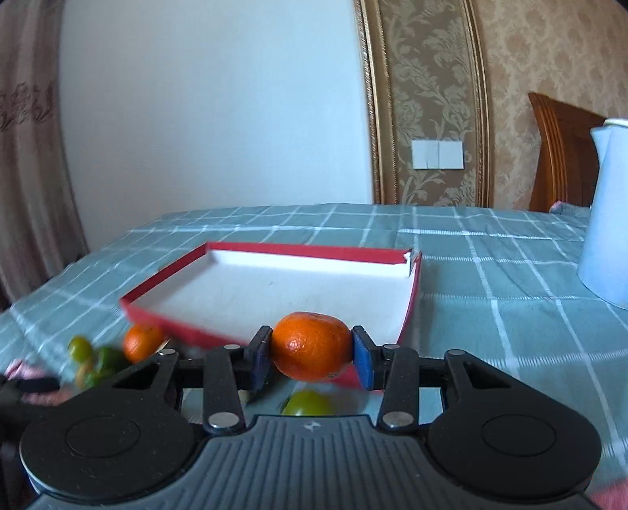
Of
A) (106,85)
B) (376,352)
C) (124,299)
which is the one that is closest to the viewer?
(376,352)

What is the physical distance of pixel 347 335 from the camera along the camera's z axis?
12.4 cm

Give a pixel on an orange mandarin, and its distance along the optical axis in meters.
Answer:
(311, 345), 0.115 meters

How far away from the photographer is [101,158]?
90.4cm

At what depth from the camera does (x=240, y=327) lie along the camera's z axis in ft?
0.970

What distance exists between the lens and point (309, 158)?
92.3 centimetres

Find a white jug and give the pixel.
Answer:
(608,220)

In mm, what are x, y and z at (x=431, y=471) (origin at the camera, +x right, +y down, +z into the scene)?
(21, 38, 39)

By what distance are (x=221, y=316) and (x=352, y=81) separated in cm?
82.7

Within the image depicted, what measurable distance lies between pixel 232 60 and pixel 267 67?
125mm

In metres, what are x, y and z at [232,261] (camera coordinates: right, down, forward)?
(-0.124, 0.010, 0.440)

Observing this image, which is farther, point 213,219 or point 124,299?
point 213,219

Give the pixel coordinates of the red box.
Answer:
[406, 311]

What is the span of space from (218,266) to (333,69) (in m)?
0.736

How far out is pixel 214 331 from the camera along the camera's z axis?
292 millimetres

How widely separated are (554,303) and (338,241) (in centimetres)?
34.2

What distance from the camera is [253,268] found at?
1.368ft

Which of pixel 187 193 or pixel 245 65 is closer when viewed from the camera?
pixel 245 65

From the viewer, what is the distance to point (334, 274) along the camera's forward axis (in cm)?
37.6

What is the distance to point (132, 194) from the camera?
0.966m
